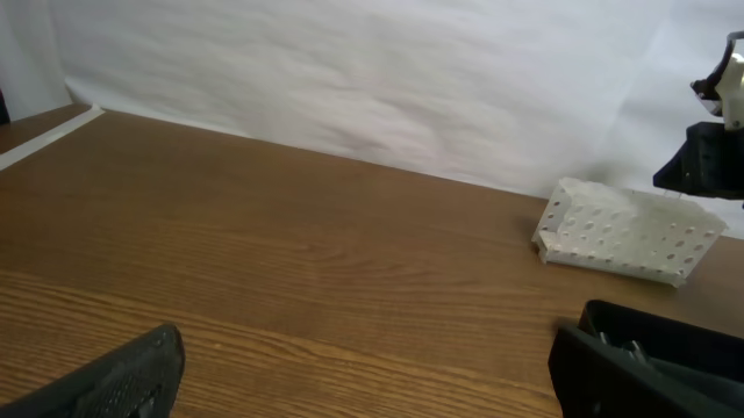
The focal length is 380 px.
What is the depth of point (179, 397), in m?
0.250
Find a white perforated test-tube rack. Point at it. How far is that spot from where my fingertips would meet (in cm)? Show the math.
Where the fingertips would meet: pixel (364, 349), depth ~ 9.6 cm
White perforated test-tube rack: pixel (631, 232), depth ~ 43.8 cm
Forward = object depth - fingertip depth = 43.8 - 9.6 = 34.2 cm
Right of the fingertips ~ 31.4 cm
Down from the fingertips ~ -0.9 cm
Total distance = sqrt(forward**2 + right**2 + down**2) = sqrt(34.2**2 + 31.4**2 + (-0.9)**2) = 46.4 cm
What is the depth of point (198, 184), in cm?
49.1
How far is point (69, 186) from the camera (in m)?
0.439
